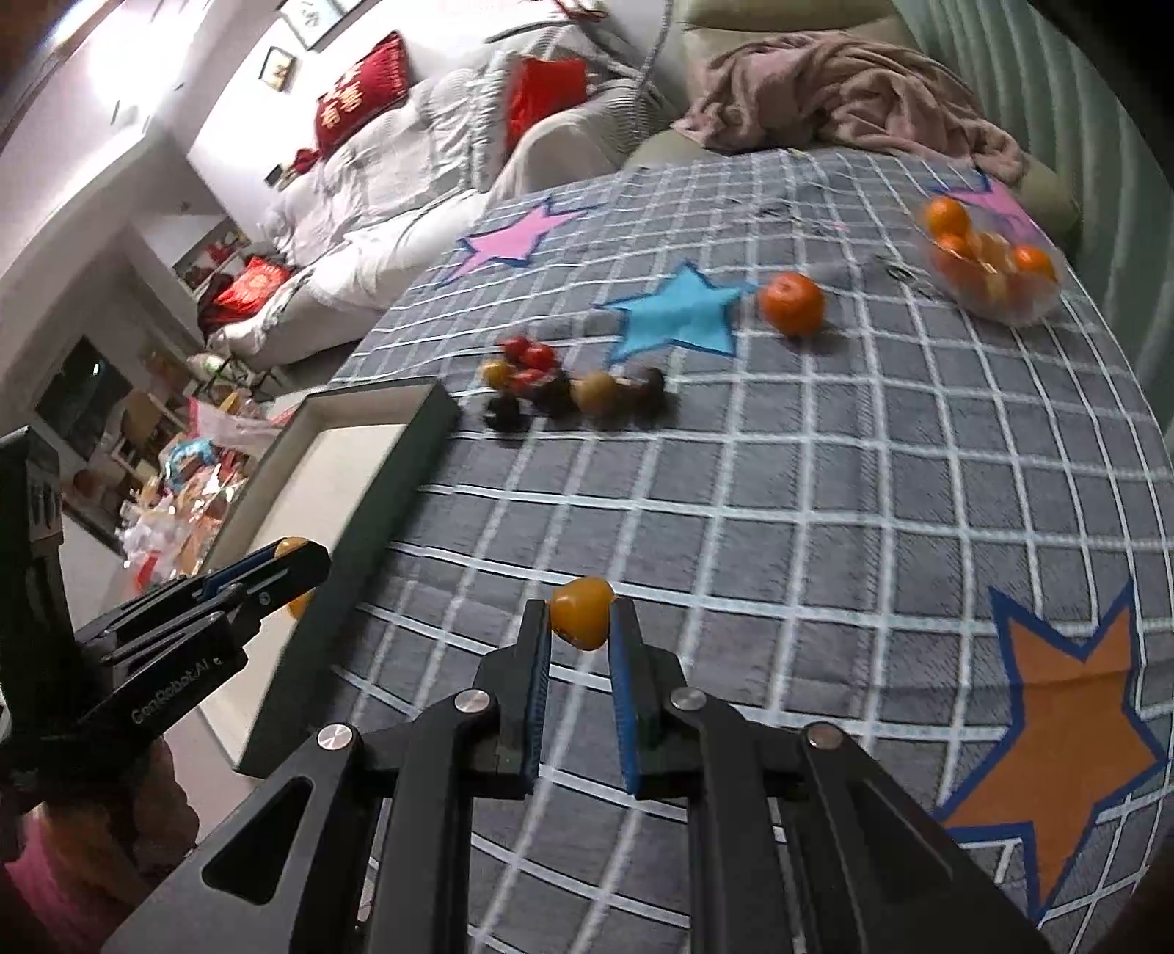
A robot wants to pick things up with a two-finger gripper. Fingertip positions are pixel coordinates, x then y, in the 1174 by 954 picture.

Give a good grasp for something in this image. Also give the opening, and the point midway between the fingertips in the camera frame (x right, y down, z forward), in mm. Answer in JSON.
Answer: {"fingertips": [[615, 432], [621, 373]], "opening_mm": 47, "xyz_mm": [24, -57, 250]}

